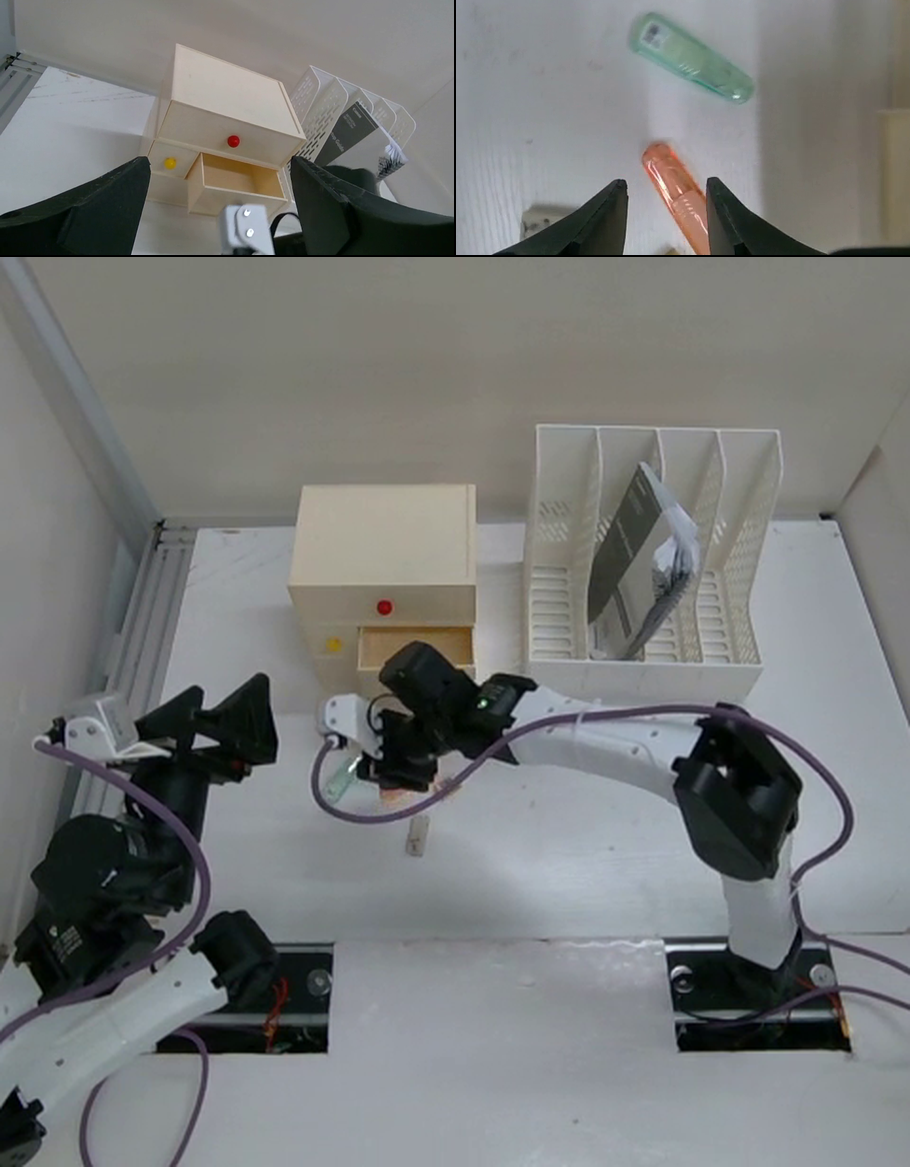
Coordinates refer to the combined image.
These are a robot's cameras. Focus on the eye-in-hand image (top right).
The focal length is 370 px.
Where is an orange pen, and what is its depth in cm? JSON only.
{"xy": [678, 213], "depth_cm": 24.3}
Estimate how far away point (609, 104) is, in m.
0.24
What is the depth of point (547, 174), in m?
0.24
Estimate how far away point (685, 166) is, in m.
0.25
